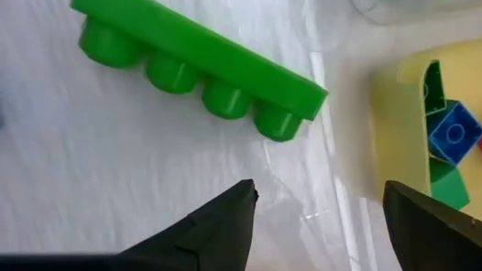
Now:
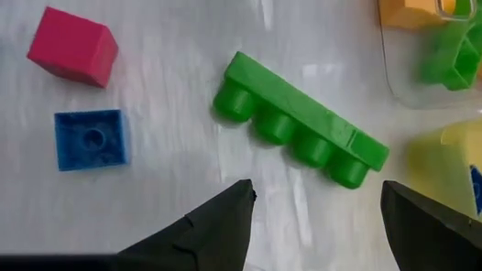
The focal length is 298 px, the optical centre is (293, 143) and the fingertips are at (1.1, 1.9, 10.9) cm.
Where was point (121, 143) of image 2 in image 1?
out of view
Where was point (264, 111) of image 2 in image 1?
[151, 53]
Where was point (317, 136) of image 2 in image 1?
[230, 85]
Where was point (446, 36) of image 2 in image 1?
out of view
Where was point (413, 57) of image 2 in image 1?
out of view
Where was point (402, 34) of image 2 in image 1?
out of view
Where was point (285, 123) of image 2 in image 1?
[181, 70]
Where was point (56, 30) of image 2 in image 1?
out of view
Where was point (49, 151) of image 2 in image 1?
out of view
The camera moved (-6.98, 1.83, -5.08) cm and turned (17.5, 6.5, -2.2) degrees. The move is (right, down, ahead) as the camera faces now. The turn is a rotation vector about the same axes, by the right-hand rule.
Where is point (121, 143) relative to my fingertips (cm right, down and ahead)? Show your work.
Same point in image 1: out of view, so can't triangulate
Depth: about 17.0 cm
Right of the camera = (x - centre x) * depth / focal length = (121 - 293) * 17.0 / 298 = -9.8 cm
Down from the camera = (y - centre y) * depth / focal length = (143 - 143) * 17.0 / 298 = 0.0 cm
Offset = (right, down, depth) - fingertips = (-9.8, 0.0, 17.0) - (1.1, 1.9, 10.9) = (-10.9, -1.9, 6.1) cm
Between the fingers? no
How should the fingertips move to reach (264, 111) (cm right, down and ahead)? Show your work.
Same point in image 1: (151, 53)
Lens distortion: small
Corrected for the turn = (151, 53) rotated by (-17.5, -6.5, 2.2) degrees = (117, 138)
Parallax in x = 117 - 264 = -147 px
Pixels from centre = 117 - 293 = -176 px
Depth = (focal length * move right - pixels from centre * move ahead) / parallax = (298 * (-6.98) - (-176) * (-5.08)) / (-147) = (-2080.04 - 894.08) / (-147) = -2974.12 / (-147) = 20.2 cm
Right of the camera = (x - centre x) * depth / focal length = (264 - 293) * 20.2 / 298 = -2.0 cm
Down from the camera = (y - centre y) * depth / focal length = (111 - 143) * 20.2 / 298 = -2.2 cm
Offset = (right, down, depth) - fingertips = (-2.0, -2.2, 20.2) - (1.1, 1.9, 10.9) = (-3.1, -4.1, 9.3) cm
Between the fingers? no
